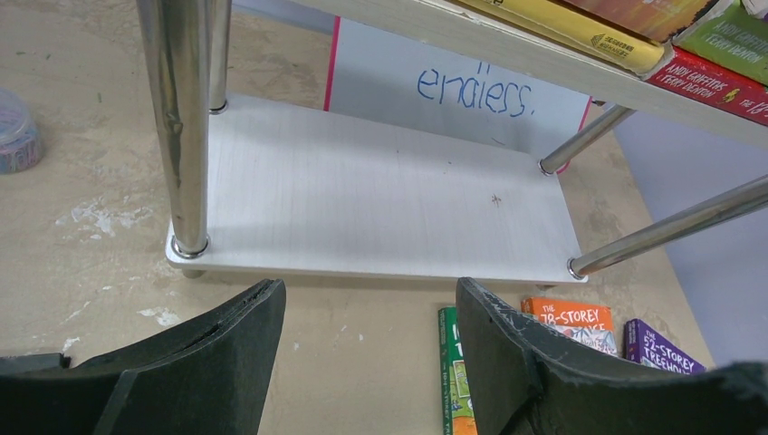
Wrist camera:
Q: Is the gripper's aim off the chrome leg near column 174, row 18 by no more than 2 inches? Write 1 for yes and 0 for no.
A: 0
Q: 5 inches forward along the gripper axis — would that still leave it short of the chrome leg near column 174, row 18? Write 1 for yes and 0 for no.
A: 0
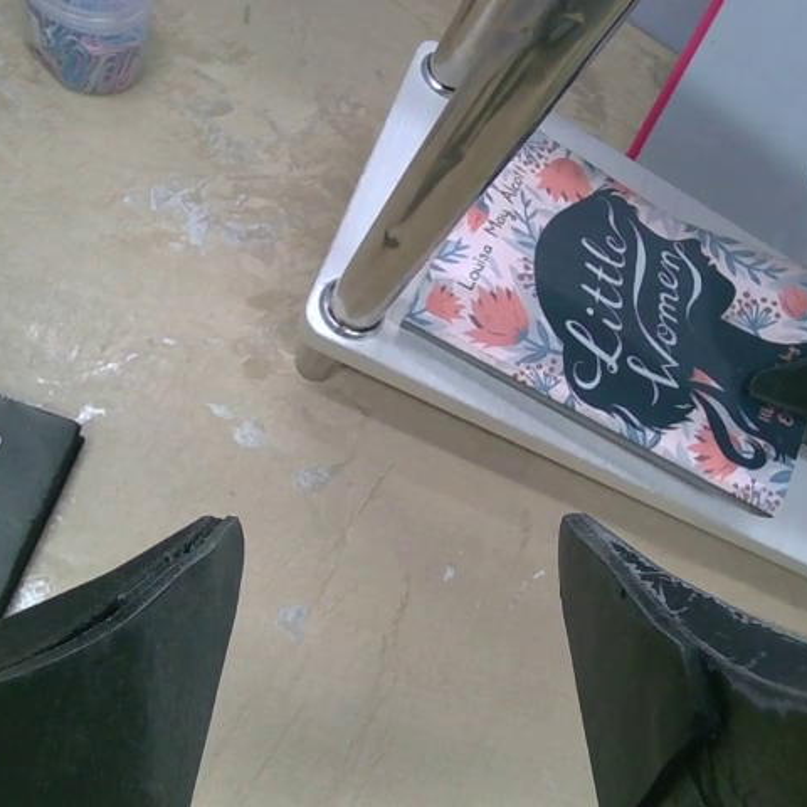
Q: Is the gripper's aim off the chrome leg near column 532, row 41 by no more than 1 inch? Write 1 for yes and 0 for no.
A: 0
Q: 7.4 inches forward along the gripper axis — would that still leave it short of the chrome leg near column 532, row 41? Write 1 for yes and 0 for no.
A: 0
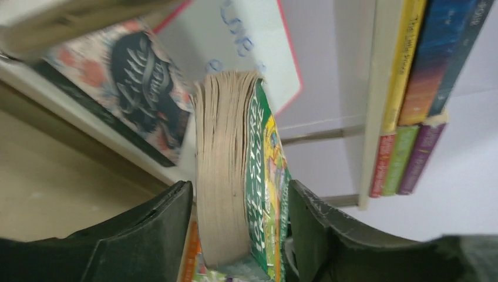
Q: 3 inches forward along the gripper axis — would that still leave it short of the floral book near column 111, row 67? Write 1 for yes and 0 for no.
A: 1
